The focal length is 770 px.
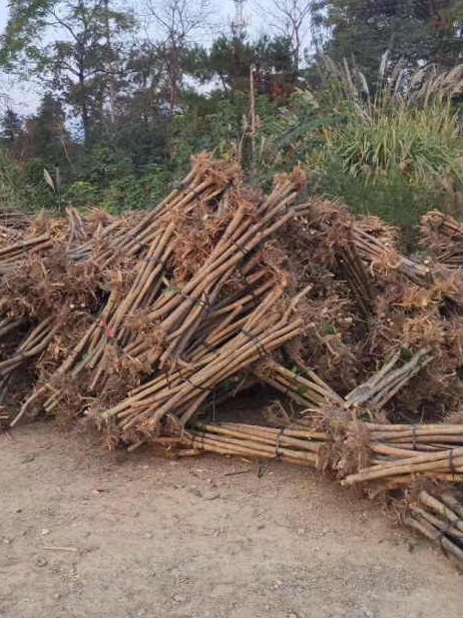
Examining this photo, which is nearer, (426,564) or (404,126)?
(426,564)

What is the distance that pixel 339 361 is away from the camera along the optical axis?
389 centimetres

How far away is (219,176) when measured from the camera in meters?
4.13

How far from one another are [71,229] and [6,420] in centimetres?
150

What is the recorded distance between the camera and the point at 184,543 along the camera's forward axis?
3120mm

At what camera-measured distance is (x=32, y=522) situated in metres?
3.27

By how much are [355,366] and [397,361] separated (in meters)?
0.22

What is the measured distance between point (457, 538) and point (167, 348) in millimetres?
1596

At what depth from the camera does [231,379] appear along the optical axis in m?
4.05

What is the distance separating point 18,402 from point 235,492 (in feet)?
5.42

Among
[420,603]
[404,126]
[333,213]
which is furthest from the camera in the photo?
[404,126]

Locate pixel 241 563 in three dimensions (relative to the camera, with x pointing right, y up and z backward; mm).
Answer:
(40, -993, -2986)

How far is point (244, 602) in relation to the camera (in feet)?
8.96

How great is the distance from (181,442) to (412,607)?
149 cm

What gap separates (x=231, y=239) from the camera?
3.97 metres

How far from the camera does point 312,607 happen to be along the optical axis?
8.92 feet

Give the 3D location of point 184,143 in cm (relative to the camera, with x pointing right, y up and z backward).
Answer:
(-65, 223, -1049)

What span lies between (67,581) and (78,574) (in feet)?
0.19

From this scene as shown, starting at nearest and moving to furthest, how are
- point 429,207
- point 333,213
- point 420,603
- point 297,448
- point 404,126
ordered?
point 420,603 < point 297,448 < point 333,213 < point 429,207 < point 404,126

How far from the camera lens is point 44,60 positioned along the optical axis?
15666 mm

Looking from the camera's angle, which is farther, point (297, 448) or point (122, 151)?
point (122, 151)

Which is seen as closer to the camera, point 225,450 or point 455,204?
point 225,450

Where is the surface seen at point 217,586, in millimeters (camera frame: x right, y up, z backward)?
(-54, -1027, -2825)
